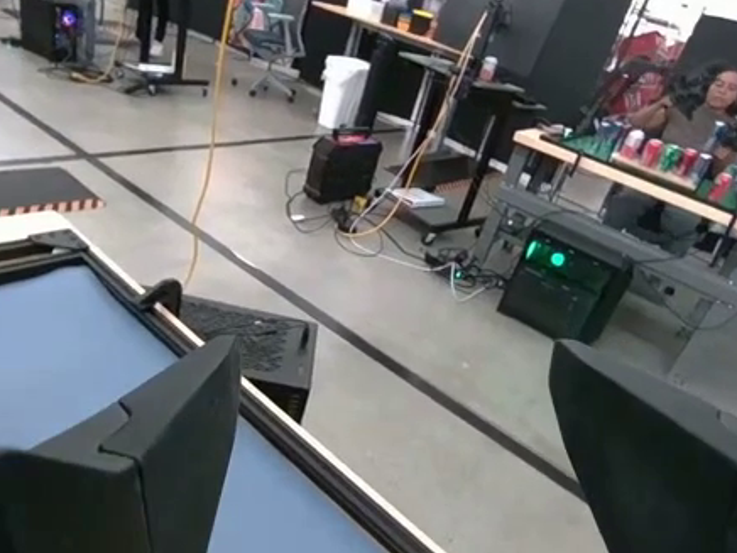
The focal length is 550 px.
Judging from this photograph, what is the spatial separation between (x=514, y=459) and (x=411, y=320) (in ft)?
2.770

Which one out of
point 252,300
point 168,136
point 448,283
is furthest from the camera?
point 168,136

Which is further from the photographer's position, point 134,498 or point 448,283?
point 448,283

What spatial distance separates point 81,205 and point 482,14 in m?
2.427

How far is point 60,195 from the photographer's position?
9.126ft

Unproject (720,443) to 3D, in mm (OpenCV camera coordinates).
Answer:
(43, 20, 67)

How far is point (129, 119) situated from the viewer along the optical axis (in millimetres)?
3962

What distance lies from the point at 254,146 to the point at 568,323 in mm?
2684

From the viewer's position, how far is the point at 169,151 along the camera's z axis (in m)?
3.643

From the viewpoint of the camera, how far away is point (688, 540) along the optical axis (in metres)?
0.071

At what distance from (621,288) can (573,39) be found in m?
2.193

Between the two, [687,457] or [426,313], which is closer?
[687,457]

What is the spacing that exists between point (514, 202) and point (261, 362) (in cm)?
214.8

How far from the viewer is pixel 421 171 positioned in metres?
3.815

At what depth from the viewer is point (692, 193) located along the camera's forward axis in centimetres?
220.8

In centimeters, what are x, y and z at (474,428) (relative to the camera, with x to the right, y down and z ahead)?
(40.4, 58.3, 211.3)

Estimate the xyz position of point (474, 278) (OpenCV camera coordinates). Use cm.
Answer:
(61.4, 0.8, 320.1)

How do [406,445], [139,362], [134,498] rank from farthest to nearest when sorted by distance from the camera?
[406,445], [139,362], [134,498]

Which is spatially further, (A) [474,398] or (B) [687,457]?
(A) [474,398]

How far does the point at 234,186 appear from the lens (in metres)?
3.441

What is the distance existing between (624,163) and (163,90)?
155.64 inches

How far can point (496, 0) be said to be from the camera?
9.772ft

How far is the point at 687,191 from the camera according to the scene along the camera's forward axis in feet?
7.294
